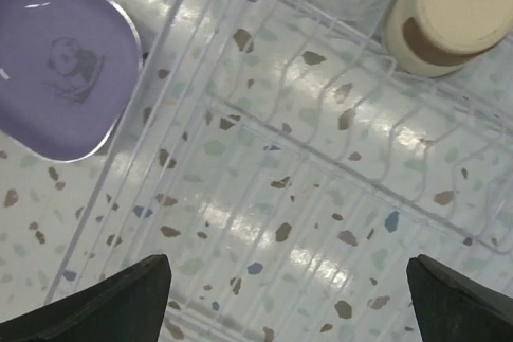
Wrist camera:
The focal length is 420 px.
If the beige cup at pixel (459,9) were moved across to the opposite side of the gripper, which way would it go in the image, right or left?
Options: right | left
left
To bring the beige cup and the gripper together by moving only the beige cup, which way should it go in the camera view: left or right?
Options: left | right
left
